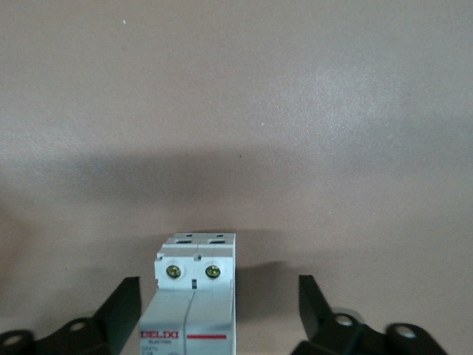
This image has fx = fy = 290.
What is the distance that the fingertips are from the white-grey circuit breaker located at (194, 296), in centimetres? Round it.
Close to 4 cm.
